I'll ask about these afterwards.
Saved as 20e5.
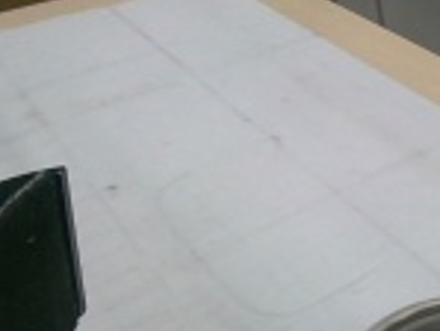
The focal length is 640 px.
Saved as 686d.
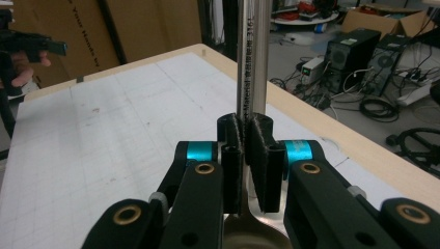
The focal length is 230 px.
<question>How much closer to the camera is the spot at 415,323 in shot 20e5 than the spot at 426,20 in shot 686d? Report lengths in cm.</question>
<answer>157.7 cm</answer>
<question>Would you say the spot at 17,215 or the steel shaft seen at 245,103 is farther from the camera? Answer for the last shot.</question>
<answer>The spot at 17,215</answer>
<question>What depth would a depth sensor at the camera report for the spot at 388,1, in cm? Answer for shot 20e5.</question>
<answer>Approx. 228.1 cm</answer>
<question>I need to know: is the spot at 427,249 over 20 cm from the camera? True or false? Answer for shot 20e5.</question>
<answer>True</answer>
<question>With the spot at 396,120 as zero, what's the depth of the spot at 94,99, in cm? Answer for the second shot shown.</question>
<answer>Approx. -81.9 cm</answer>
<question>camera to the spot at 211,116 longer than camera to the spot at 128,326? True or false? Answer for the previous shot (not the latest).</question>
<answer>True</answer>
